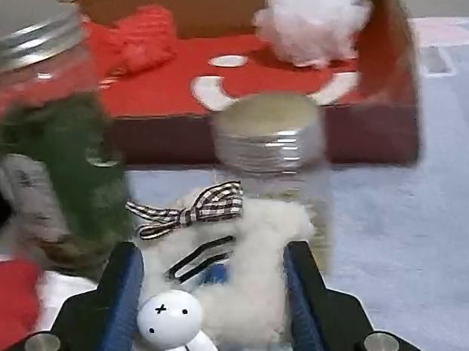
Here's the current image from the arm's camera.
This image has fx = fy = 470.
Planning a pinch grasp on the silver lid @ (272, 130): how wide is it in inches?
Answer: 1.6 in.
Estimate the distance between the camera and the silver lid @ (272, 130). Answer in inches.
Answer: 6.3 in.
